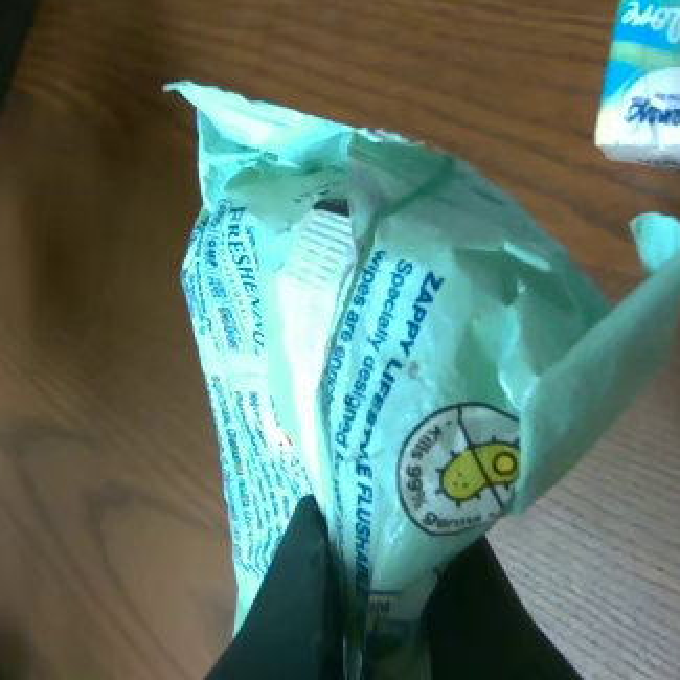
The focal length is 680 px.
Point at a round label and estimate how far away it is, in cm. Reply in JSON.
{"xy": [459, 467], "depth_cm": 6.4}
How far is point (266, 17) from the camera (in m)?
0.360
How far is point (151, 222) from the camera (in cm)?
39.1
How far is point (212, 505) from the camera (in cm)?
34.3
